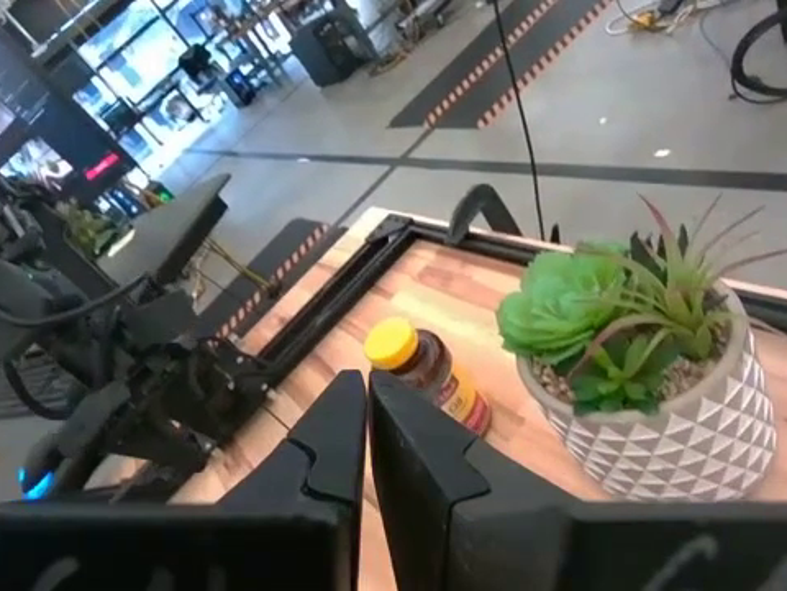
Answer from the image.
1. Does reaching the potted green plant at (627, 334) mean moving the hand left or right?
Right.
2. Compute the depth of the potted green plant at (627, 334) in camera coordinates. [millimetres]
Approximately 305 mm.
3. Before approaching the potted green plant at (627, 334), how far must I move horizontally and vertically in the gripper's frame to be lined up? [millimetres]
167 mm to the right / 70 mm down.
